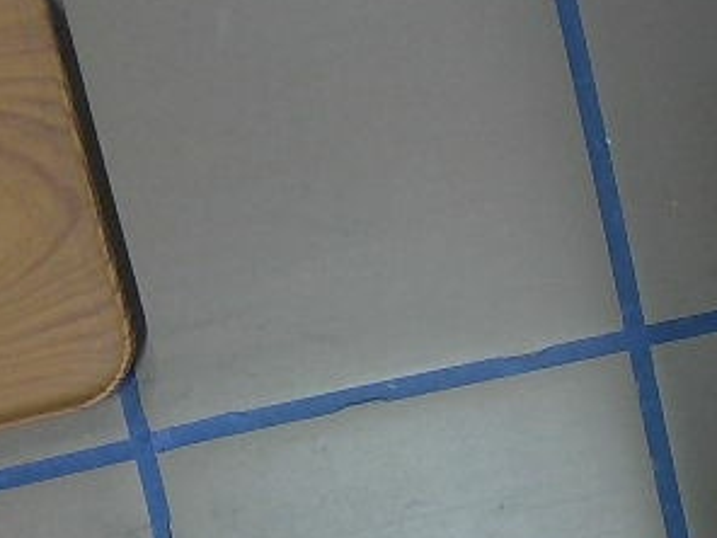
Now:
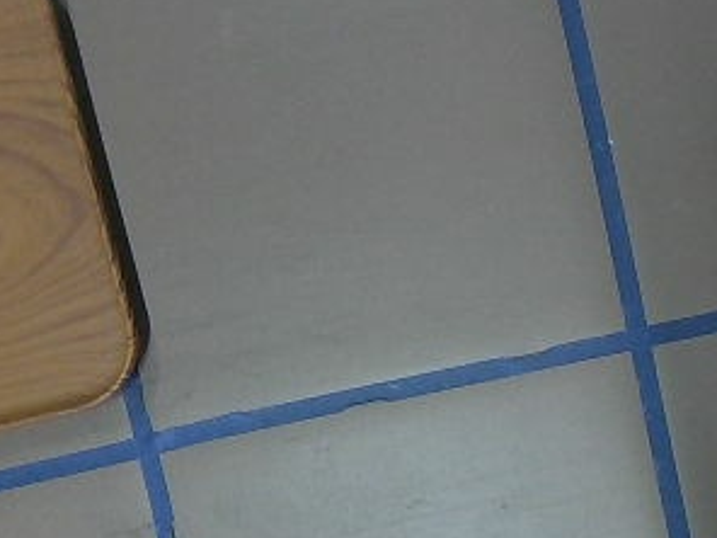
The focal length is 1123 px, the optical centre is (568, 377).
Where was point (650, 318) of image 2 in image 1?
[647, 318]
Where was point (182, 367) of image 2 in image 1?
[179, 367]
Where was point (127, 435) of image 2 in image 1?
[123, 435]
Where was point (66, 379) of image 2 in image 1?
[63, 379]
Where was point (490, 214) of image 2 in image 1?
[488, 214]
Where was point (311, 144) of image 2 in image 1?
[308, 143]
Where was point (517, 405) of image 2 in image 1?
[514, 406]
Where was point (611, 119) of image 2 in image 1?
[609, 119]
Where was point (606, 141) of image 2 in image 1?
[604, 141]
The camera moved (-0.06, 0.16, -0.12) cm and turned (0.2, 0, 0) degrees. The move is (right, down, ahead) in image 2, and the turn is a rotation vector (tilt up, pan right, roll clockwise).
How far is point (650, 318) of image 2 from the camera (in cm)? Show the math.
Same point in image 1: (647, 318)
Lens distortion: small
Without the rotation = (647, 318) rotated by (-0.2, 0, 0) degrees = (647, 322)
Parallax in y = 322 - 318 = 4 px, too small to triangulate
Depth by eye: about 52.7 cm
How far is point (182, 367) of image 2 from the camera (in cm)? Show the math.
Same point in image 1: (179, 367)
Lens distortion: small
Without the rotation = (179, 367) rotated by (-0.2, 0, 0) degrees = (179, 371)
Parallax in y = 371 - 367 = 4 px, too small to triangulate
Depth by eye: about 53.6 cm
